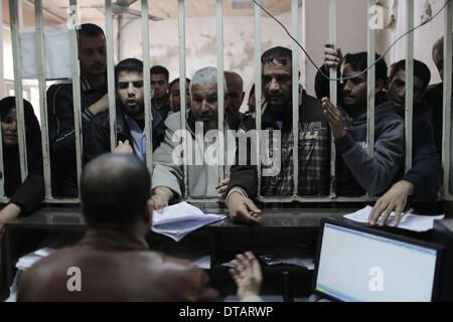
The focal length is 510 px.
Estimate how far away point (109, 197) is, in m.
1.350
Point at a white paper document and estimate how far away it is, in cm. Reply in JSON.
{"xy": [404, 221], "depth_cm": 181.2}
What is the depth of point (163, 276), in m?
1.323
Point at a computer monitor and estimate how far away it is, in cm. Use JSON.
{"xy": [373, 265], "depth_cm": 168.3}
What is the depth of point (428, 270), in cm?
155.8
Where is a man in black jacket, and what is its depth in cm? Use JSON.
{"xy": [65, 108], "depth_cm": 222.7}
